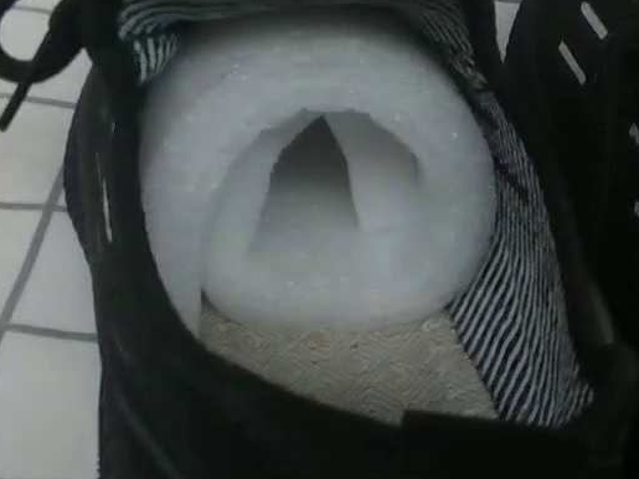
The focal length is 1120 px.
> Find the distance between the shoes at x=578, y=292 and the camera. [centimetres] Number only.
17.0
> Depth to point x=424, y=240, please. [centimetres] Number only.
22.0
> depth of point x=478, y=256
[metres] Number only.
0.221
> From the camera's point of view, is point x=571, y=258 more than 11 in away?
No.
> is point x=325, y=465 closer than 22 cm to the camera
Yes.
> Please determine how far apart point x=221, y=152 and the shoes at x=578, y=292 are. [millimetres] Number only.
71
